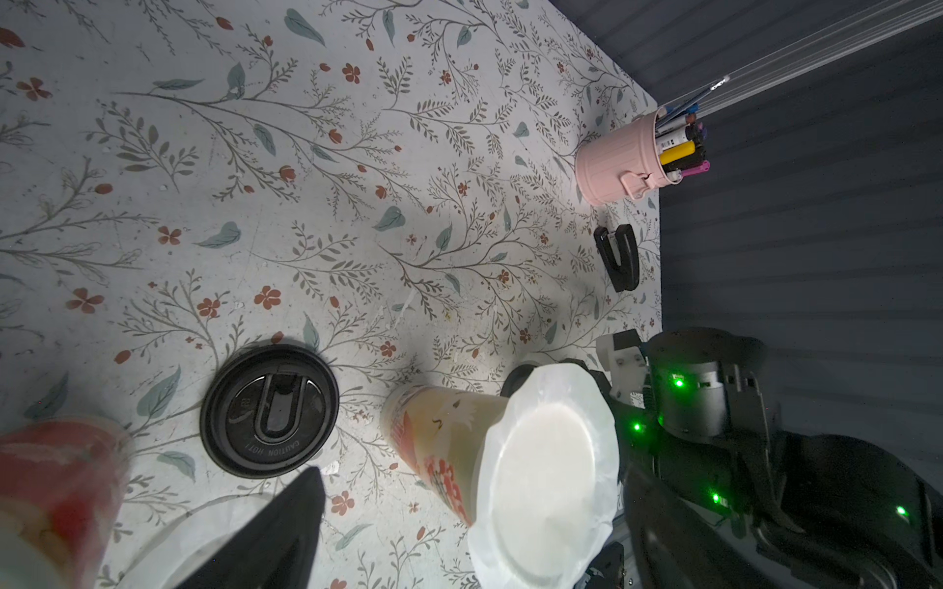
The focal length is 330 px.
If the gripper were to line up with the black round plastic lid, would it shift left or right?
Left
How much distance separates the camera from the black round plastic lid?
0.233 metres
